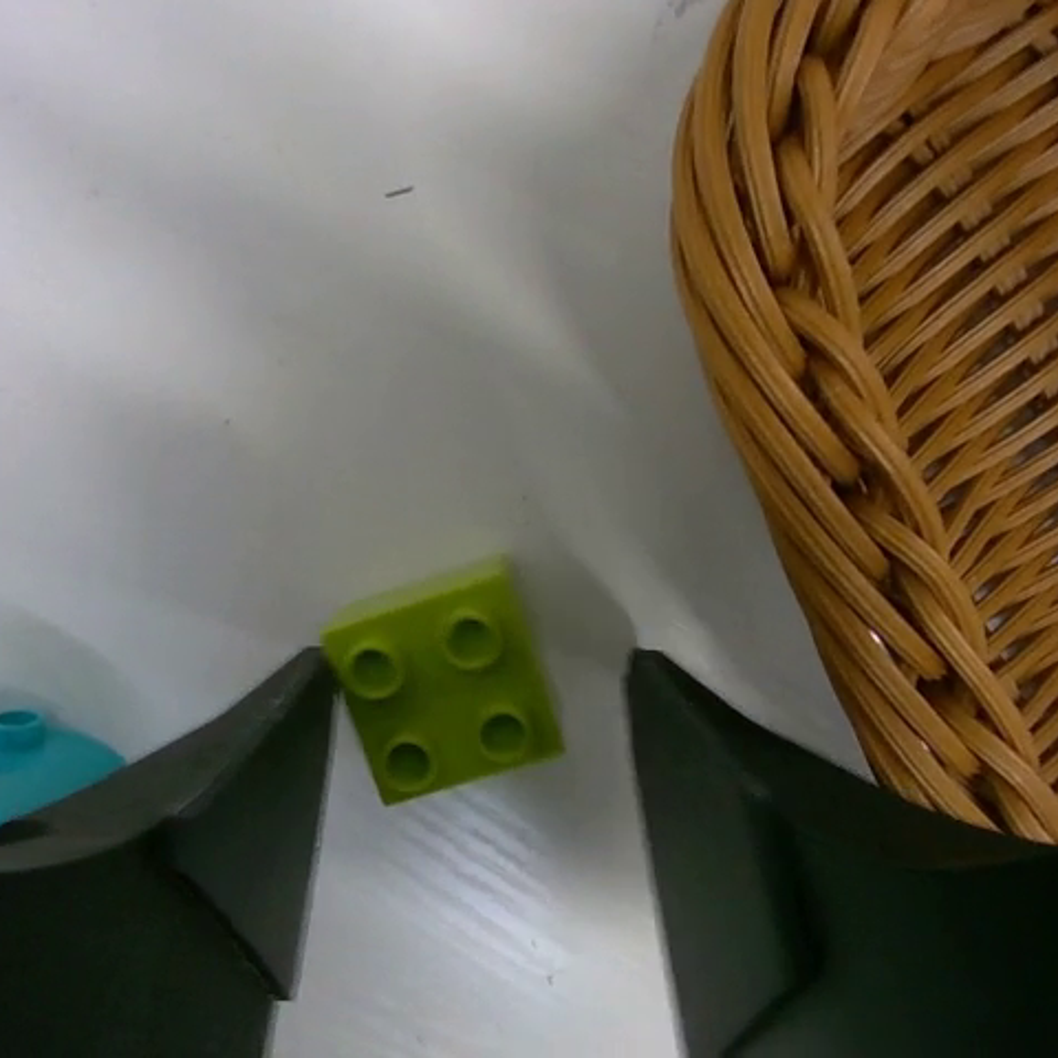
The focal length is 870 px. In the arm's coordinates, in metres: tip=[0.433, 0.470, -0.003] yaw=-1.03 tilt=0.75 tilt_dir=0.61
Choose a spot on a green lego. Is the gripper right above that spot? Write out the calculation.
Green lego: at (437, 666)
Where the gripper would land: (477, 665)
Error right in the image: about -0.006 m
Error up in the image: about 0.002 m
Image right, in the arm's axes = (cos(yaw), sin(yaw)) = (cos(-1.03), sin(-1.03)) = (0.515, -0.857)
Image up, in the arm's axes = (-sin(yaw), cos(yaw)) = (0.857, 0.515)
Move = error right * image right + error up * image up = -0.006 * (0.515, -0.857) + 0.002 * (0.857, 0.515) = (-0.001, 0.006) m
Target = tip + move = (0.433, 0.470) + (-0.001, 0.006) = (0.432, 0.476) m
Distance to move = sqrt((-0.001)^2 + 0.006^2) = 0.006 m
Lined up (within 0.02 m)? 0.006 < 0.02, so yes
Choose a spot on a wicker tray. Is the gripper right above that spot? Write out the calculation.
Wicker tray: at (931, 208)
Where the gripper would land: (477, 665)
Error right in the image: about 0.072 m
Error up in the image: about 0.073 m
Image right, in the arm's axes = (cos(yaw), sin(yaw)) = (cos(-1.03), sin(-1.03)) = (0.515, -0.857)
Image up, in the arm's axes = (-sin(yaw), cos(yaw)) = (0.857, 0.515)
Move = error right * image right + error up * image up = 0.072 * (0.515, -0.857) + 0.073 * (0.857, 0.515) = (0.100, -0.024) m
Target = tip + move = (0.433, 0.470) + (0.100, -0.024) = (0.533, 0.446) m
Distance to move = sqrt(0.100^2 + (-0.024)^2) = 0.103 m
Lined up (within 0.02 m)? 0.103 >= 0.02, so no
